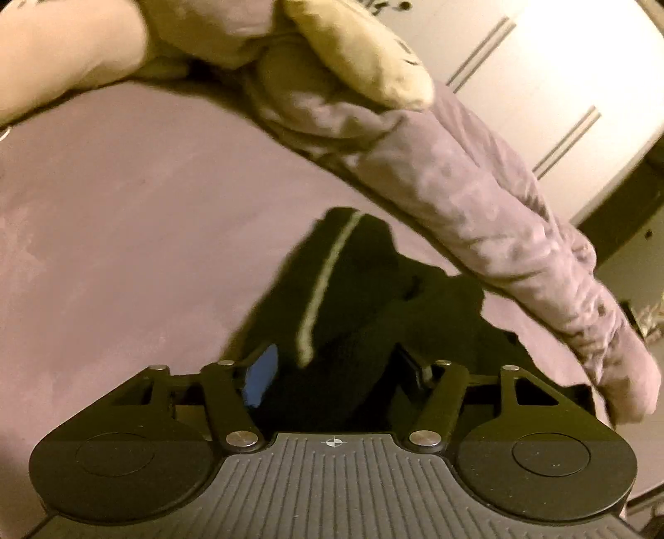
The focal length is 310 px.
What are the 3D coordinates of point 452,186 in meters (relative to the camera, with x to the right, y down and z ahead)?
(0.178, -0.129, 0.426)

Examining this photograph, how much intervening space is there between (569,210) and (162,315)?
2.363m

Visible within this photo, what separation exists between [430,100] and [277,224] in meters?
0.351

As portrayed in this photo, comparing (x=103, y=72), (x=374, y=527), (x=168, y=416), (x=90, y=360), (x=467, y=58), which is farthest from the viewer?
(x=467, y=58)

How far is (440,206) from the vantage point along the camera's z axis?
0.423 metres

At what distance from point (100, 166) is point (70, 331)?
0.527 ft

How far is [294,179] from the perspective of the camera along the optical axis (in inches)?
14.32

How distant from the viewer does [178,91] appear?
0.349m

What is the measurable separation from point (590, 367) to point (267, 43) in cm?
94.7

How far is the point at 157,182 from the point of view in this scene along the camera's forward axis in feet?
0.783

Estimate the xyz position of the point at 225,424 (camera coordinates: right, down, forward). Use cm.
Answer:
(-2.6, 3.6, 6.4)

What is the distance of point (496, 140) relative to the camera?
0.672 m

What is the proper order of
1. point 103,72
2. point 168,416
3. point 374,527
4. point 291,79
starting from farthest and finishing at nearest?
point 291,79 > point 103,72 > point 168,416 > point 374,527

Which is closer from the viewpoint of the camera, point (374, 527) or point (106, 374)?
point (374, 527)

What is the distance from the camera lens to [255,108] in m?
0.397

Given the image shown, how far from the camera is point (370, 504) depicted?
43 millimetres

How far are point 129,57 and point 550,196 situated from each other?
2278 mm

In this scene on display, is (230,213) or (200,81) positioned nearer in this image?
(230,213)

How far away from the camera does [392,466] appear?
0.172ft

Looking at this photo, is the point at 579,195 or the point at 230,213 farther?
the point at 579,195

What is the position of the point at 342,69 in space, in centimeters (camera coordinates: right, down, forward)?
(1.2, -27.0, 34.7)

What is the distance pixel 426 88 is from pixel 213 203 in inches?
15.20

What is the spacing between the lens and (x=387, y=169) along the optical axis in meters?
0.410
